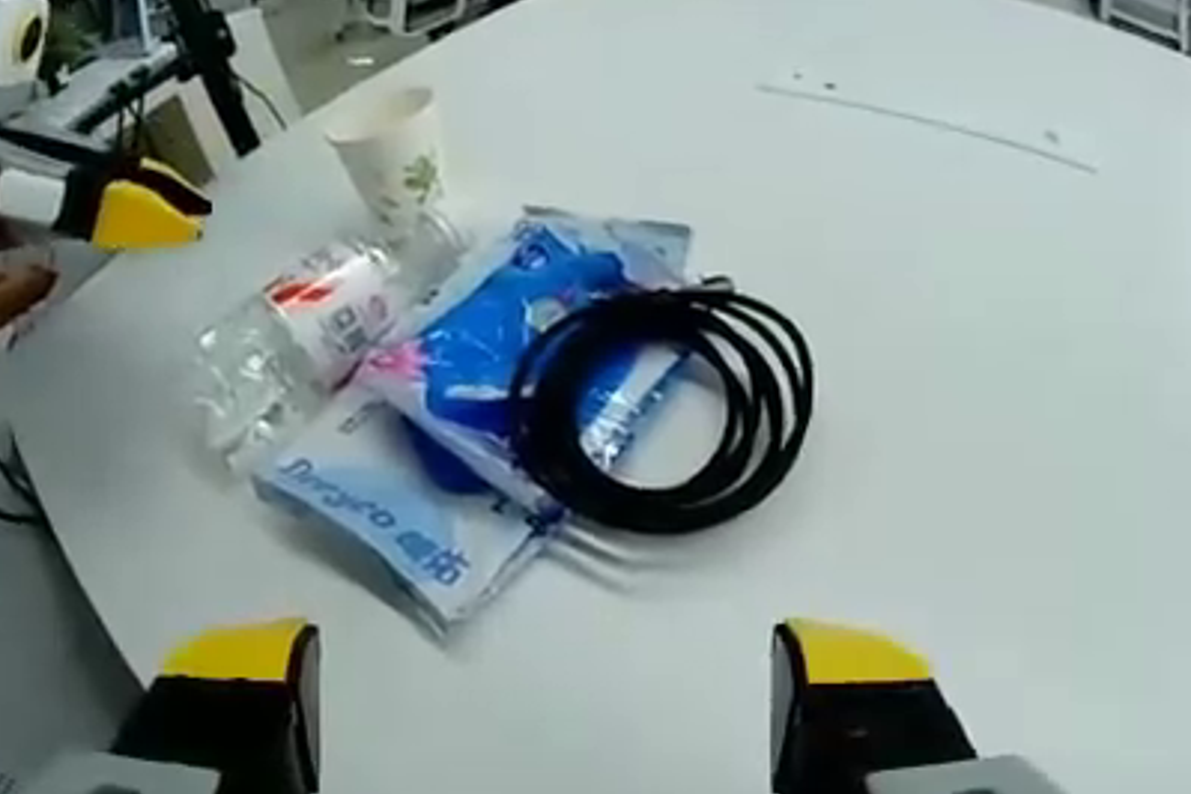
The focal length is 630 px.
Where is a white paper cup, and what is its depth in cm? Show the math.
Location: (389, 144)
Opposite edges: (357, 184), (440, 136)
Apparent span = √((440 - 357)² + (184 - 136)²) = 96 px
Physical span ≈ 5.6 cm
Distance from the camera = focal length · physical span / apparent span = 630 · 5.6 / 96 = 36.8 cm
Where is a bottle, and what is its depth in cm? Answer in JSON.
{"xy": [297, 338], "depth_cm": 27.3}
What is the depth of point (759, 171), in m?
0.37
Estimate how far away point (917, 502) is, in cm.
19.7
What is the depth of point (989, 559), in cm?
17.2
